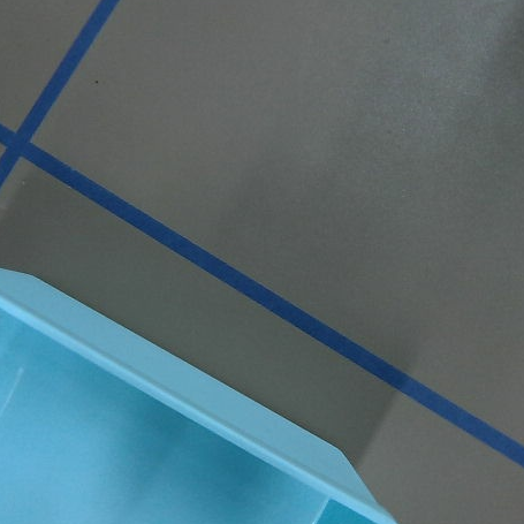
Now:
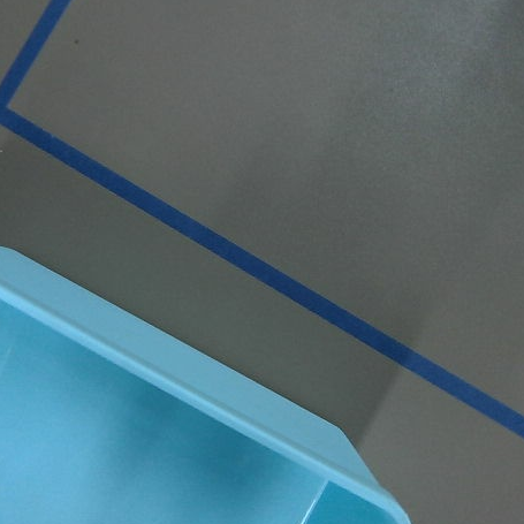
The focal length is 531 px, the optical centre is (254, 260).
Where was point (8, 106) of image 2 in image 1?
[31, 141]
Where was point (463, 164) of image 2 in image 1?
[456, 201]
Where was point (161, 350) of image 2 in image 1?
[174, 374]
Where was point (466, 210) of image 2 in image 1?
[459, 244]
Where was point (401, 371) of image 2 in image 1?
[398, 395]
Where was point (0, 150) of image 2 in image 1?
[23, 182]
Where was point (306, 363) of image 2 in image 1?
[308, 386]
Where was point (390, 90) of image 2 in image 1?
[389, 131]
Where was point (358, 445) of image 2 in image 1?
[358, 465]
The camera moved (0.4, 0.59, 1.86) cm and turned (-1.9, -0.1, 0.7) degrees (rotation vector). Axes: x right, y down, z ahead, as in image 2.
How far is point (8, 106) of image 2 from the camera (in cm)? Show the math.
In image 1: (31, 141)
Lens distortion: small
Without the rotation = (31, 141) rotated by (1.9, 0.1, -0.7) degrees = (29, 125)
Parallax in x = 29 − 8 = 21 px
Pixels from centre = 29 − 254 = -225 px
Depth = (focal length × move right − pixels from centre × move ahead) ÷ parallax = (531 × 0.4 − (-225) × 1.86) ÷ 21 = (212.4 − (-418.5)) ÷ 21 = 630.9 ÷ 21 = 30.0 cm
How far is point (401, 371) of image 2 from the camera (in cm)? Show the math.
In image 1: (398, 395)
Lens distortion: small
Without the rotation = (398, 395) rotated by (1.9, 0.1, -0.7) degrees = (399, 375)
Parallax in y = 375 − 371 = 4 px, too small to triangulate
Estimated depth ≈ 28.7 cm
